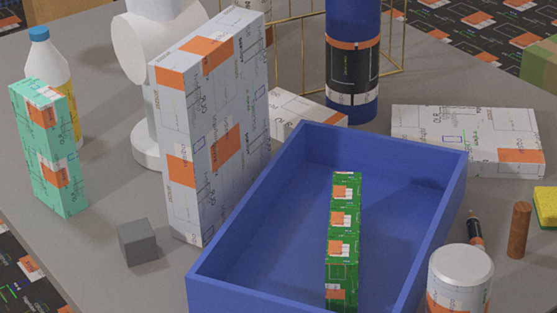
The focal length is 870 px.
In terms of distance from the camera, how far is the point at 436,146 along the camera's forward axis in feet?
4.139

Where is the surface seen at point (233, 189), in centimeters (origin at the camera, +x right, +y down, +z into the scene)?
(-6.4, 4.7, 124.0)

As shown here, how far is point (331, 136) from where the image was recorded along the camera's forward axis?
4.330 ft

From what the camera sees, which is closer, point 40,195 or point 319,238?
point 319,238

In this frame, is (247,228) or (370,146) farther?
(370,146)

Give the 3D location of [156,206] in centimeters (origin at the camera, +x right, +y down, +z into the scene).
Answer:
(-18.2, 7.4, 129.0)

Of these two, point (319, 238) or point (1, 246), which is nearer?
point (319, 238)

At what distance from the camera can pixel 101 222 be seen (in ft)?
4.148

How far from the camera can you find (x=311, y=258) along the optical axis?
3.868 feet

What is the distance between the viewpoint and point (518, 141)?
52.93 inches

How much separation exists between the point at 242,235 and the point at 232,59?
0.238 m

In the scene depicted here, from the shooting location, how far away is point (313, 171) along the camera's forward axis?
1.343 metres

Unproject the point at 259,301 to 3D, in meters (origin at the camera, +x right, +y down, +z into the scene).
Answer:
(-0.022, 0.171, 1.022)

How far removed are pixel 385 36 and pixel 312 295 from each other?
747 mm

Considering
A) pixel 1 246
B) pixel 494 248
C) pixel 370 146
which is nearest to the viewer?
pixel 494 248

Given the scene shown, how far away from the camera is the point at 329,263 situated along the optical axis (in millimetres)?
1026

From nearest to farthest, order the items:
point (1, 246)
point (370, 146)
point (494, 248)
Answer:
point (494, 248)
point (370, 146)
point (1, 246)

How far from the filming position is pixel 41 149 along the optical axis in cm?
122.3

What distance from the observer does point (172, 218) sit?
120.8 cm

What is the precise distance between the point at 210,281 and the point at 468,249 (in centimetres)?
30.9

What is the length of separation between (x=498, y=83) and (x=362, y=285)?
0.586 metres

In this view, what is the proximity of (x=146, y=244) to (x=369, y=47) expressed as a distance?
482mm

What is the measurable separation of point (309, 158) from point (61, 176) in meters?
0.379
